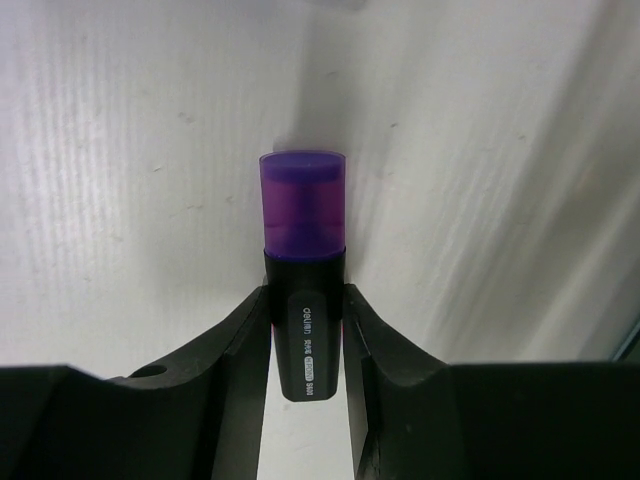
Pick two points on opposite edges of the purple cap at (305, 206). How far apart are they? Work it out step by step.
Real span ≈ 2.4 cm
Edges: (263, 206), (344, 206)
Span in pixels = 344 − 263 = 81 px
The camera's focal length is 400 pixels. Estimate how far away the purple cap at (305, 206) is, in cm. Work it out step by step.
Depth = focal length × real span / span in pixels = 400 × 2.4 / 81 = 11.9 cm
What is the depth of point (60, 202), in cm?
12.5
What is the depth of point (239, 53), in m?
0.111
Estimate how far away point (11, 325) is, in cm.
14.5
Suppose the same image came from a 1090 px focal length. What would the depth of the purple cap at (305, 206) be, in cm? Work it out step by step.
Depth = focal length × real span / span in pixels = 1090 × 2.4 / 81 = 32.3 cm
